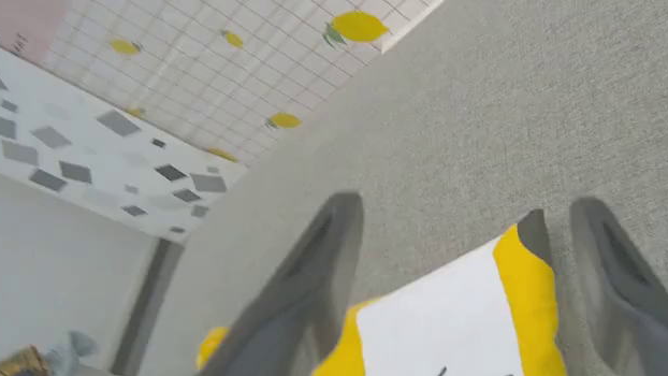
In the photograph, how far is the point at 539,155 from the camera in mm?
213

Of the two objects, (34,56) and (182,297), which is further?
(34,56)

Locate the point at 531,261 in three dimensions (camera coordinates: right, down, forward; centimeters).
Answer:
(6.6, 2.5, 17.0)

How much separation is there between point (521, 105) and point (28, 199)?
190.7 cm

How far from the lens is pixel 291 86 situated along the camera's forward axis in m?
1.192

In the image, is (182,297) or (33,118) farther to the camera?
(33,118)

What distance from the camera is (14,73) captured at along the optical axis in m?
1.321

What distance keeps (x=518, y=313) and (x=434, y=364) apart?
0.120 feet

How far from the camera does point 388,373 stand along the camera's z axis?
203 millimetres

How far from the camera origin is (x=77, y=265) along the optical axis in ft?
6.230

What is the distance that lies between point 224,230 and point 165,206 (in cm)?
122.2

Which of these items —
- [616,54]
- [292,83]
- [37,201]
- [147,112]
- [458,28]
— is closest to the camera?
[616,54]

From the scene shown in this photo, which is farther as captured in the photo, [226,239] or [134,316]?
[134,316]

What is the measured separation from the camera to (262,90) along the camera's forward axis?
122.0cm

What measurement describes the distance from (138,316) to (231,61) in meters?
1.112

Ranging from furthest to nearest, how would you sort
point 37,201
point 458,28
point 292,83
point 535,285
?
point 37,201 > point 292,83 > point 458,28 > point 535,285

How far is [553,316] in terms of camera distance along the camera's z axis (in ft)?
0.530

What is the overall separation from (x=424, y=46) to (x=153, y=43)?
0.921m

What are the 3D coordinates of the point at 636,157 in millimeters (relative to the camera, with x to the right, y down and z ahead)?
(106, -10, 171)

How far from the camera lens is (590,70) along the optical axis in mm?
208

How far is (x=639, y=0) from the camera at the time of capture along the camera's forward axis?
0.201 meters

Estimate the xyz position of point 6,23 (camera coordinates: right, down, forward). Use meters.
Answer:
(-0.643, -0.332, 1.188)

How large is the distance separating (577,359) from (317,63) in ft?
3.337
